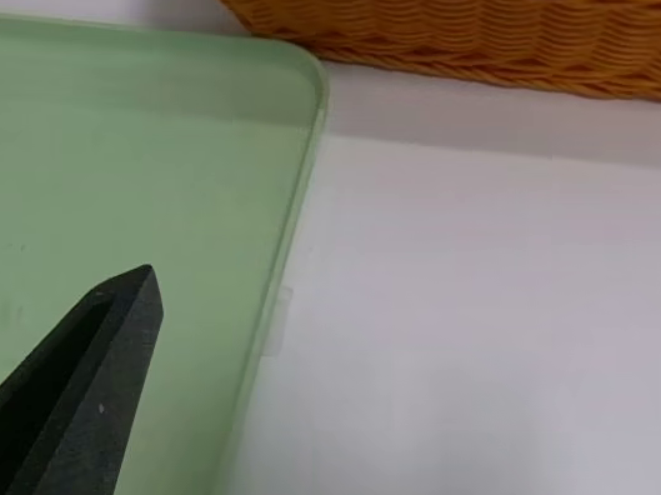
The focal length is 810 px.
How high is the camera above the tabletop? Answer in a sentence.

It's 27.4 cm up.

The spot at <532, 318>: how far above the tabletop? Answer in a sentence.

Its height is 0.0 cm.

